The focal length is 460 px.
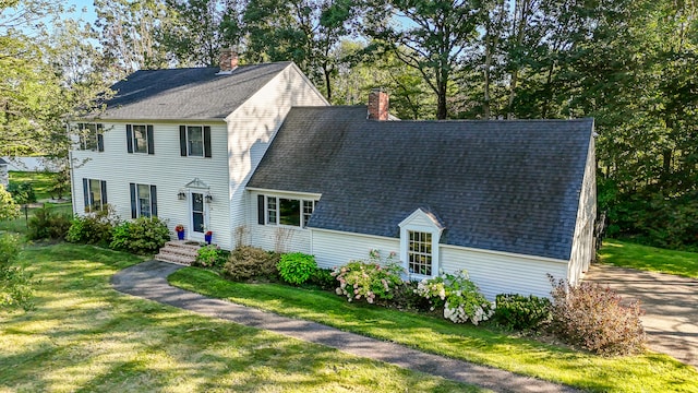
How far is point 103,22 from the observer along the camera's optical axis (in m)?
44.6

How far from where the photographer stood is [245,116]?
1870cm

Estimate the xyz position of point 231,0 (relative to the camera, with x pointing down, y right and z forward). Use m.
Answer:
(-16.24, -9.73, 37.78)

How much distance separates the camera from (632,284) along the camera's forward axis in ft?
52.3

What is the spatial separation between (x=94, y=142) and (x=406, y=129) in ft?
48.7

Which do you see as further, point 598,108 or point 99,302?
point 598,108

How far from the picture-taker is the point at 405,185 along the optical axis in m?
15.9

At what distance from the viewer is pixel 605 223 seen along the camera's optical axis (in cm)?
2395

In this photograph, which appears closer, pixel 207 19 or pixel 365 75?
pixel 207 19

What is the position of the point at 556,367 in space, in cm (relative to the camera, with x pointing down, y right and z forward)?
(375, 457, 1001)

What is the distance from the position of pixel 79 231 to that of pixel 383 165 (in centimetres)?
1462

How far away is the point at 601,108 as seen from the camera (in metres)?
24.1

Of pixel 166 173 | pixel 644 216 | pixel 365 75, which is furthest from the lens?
pixel 365 75

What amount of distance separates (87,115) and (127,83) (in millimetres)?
5602

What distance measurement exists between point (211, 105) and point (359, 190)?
24.7ft

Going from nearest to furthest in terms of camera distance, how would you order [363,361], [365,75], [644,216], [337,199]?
[363,361]
[337,199]
[644,216]
[365,75]

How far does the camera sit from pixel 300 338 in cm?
1152

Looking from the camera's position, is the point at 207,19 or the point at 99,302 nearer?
the point at 99,302

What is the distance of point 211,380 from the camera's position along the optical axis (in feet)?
31.5

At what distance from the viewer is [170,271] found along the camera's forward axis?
56.2 feet

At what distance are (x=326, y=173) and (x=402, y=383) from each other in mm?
9979

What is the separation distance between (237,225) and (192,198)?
2.46 meters

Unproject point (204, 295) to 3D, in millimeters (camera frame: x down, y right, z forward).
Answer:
(3184, -4661, 14688)
